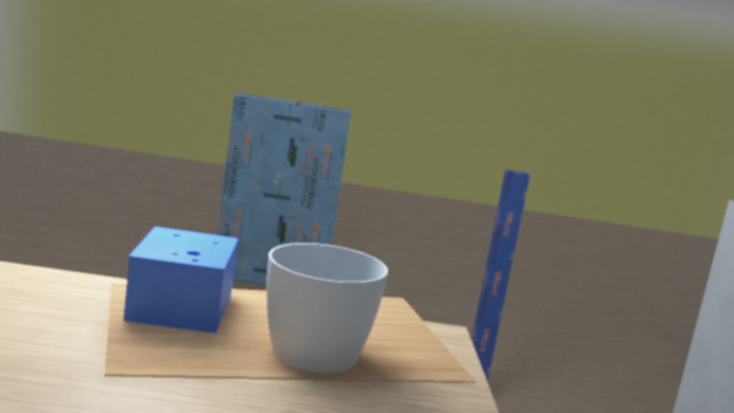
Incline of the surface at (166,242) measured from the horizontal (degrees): 0°
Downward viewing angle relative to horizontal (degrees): 13°
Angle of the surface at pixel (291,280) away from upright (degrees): 1°
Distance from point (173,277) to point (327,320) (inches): 7.6 in
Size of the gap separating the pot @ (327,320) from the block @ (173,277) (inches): 2.0 in
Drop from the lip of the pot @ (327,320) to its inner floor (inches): 4.2 in
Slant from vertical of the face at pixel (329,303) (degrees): 4°
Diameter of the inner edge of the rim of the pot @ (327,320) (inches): 5.0 in
